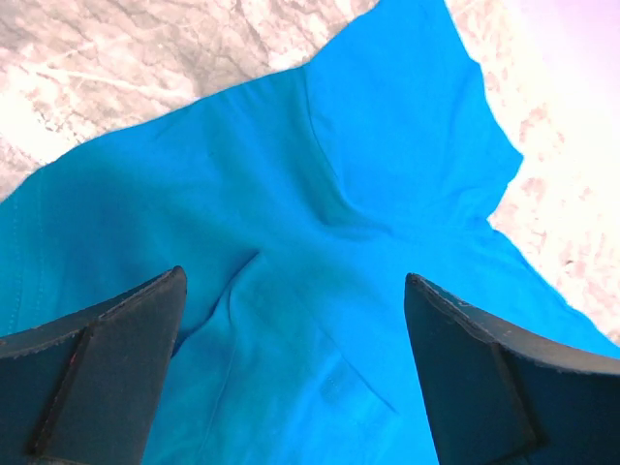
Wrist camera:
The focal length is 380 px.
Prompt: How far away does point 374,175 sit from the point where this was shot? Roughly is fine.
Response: about 24 centimetres

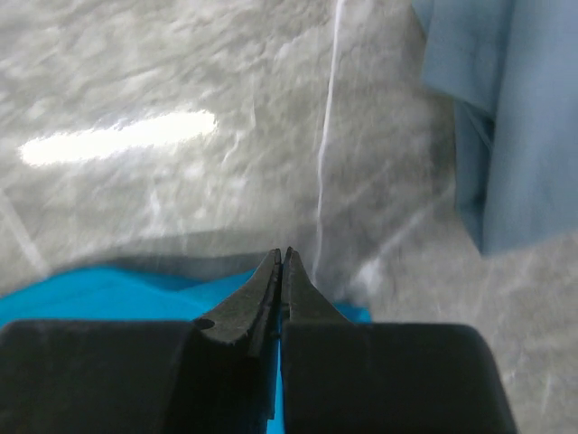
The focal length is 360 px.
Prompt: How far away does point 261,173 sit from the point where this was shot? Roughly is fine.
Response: about 16 centimetres

